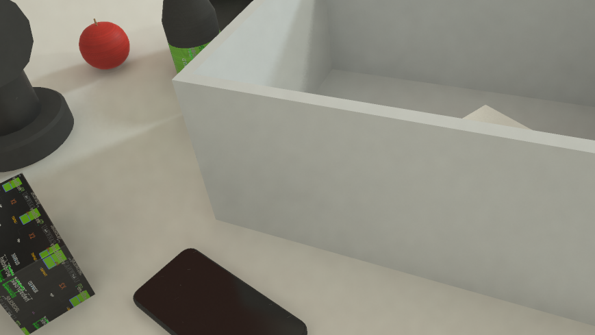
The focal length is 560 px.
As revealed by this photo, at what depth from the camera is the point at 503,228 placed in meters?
0.41

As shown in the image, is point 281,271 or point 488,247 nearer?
point 488,247

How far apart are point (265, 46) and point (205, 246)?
209 millimetres

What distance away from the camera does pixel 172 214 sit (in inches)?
23.18

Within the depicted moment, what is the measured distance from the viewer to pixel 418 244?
1.533ft

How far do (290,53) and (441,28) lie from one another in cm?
17.8

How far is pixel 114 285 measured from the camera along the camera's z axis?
1.730 ft

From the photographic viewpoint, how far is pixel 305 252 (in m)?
0.53

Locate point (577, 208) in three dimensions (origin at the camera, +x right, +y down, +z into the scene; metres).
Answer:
(0.186, 0.027, 0.374)

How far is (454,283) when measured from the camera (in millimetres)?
480

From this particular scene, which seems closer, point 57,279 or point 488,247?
point 488,247

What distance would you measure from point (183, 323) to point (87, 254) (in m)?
0.15

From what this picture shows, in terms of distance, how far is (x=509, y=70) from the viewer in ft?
2.12

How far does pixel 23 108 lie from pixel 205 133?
30.8cm

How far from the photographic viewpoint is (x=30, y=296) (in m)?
0.48

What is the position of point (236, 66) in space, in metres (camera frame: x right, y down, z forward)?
(-0.057, -0.095, 0.528)

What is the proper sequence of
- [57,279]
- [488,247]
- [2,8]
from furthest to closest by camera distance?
[2,8]
[57,279]
[488,247]

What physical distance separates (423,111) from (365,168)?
0.841 feet

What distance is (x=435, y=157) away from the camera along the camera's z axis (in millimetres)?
397

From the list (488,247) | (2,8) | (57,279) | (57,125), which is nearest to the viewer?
(488,247)

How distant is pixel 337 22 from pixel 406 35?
0.09 meters

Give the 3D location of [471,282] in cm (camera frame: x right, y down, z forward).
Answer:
(14.5, 9.6, 47.0)

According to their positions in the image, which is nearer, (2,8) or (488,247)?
(488,247)
